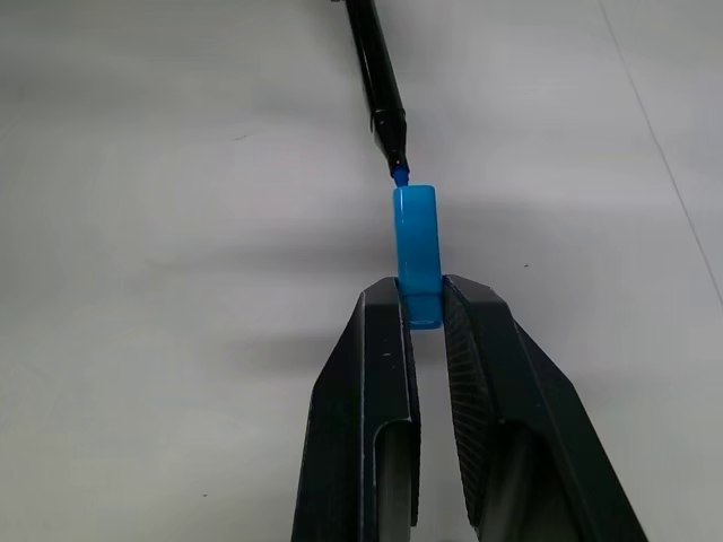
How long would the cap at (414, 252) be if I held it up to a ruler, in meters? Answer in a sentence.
The span of the cap at (414, 252) along its longest direction is 0.033 meters.
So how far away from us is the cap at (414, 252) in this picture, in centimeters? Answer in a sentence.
Measured from the camera, the cap at (414, 252) is 10.0 centimeters away.
